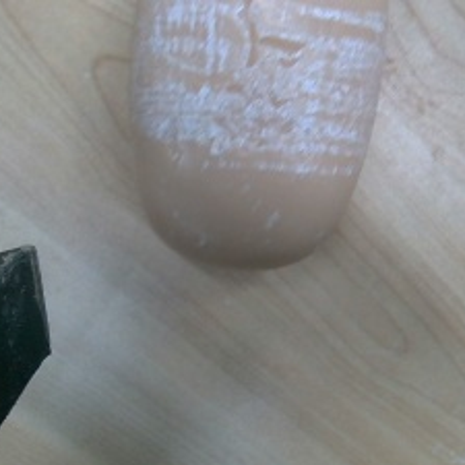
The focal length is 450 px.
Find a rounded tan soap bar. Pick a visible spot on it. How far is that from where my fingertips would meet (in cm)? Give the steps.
Where the fingertips would meet: at (276, 273), depth ≈ 11.2 cm
Rounded tan soap bar: at (259, 71), depth ≈ 9.3 cm
Forward = object depth − fingertip depth = 9.3 − 11.2 = -1.9 cm
Right of the fingertips ≈ -0.5 cm
Down from the fingertips ≈ -4.3 cm
Straight-line distance = √(forward² + right² + down²) = √((-1.9)² + (-0.5)² + (-4.3)²) = 4.7 cm
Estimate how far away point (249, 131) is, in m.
0.096
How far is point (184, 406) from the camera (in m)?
0.147
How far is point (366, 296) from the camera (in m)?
0.138
